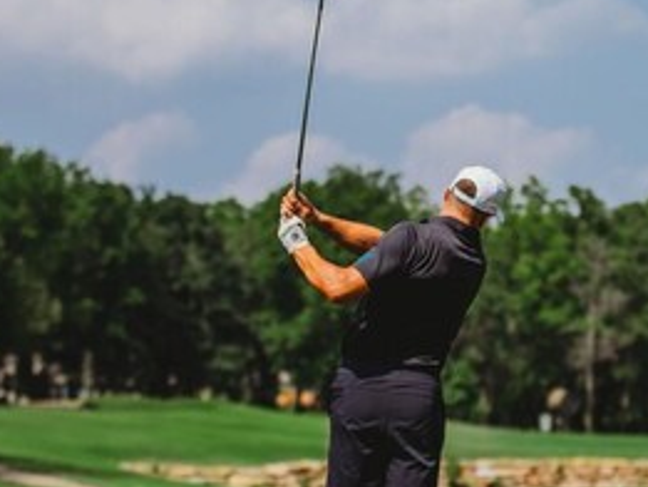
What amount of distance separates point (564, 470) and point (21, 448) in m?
16.8

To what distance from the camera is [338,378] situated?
10.7m

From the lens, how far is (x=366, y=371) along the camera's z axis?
10.5m

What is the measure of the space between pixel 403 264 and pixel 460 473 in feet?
101

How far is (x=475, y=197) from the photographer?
34.4ft

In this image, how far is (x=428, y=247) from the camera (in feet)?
33.7

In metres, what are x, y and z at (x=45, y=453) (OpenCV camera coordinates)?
(-7.29, 5.52, 52.21)

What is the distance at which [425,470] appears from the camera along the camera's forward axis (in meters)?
10.5

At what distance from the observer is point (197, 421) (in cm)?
7316

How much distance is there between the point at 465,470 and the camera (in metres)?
42.1

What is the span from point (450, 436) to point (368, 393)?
6763 cm

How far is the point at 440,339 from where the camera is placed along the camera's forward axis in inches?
412

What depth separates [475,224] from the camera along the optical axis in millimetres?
10573

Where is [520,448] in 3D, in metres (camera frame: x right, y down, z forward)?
(6.65, 6.95, 66.29)

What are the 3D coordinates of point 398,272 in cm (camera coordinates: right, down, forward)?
(39, 15, 1021)

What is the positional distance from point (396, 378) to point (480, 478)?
32190mm
